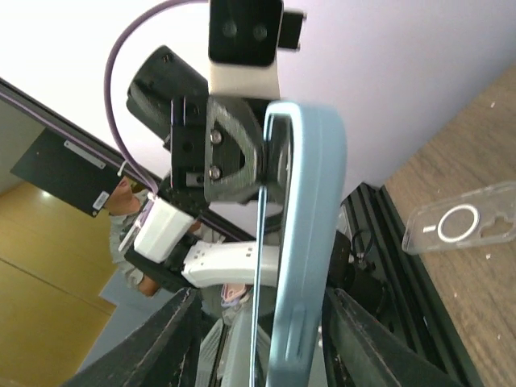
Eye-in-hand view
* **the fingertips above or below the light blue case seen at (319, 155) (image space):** Below.
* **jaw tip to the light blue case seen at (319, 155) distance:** 5 centimetres.
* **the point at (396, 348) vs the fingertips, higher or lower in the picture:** Lower.
